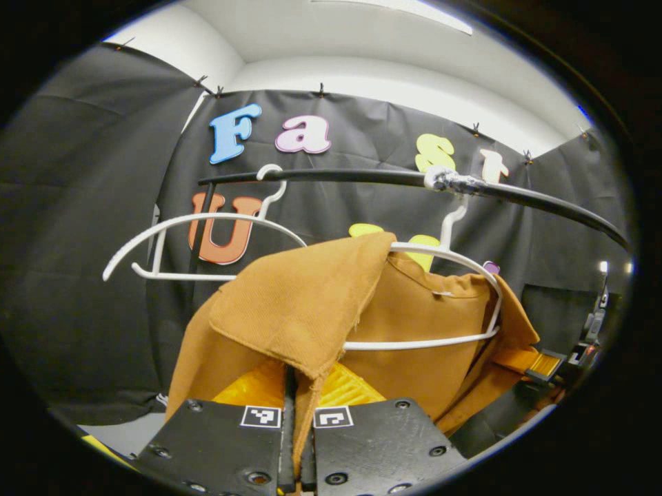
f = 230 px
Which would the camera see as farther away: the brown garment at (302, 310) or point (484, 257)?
point (484, 257)
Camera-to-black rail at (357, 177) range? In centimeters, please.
20.4 centimetres
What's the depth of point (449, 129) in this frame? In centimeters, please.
68.5 centimetres
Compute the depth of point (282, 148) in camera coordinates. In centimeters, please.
67.0 centimetres
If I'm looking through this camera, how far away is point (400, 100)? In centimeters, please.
70.3 centimetres
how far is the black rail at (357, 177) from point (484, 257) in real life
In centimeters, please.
73.9 centimetres
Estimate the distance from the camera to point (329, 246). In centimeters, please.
14.2 centimetres
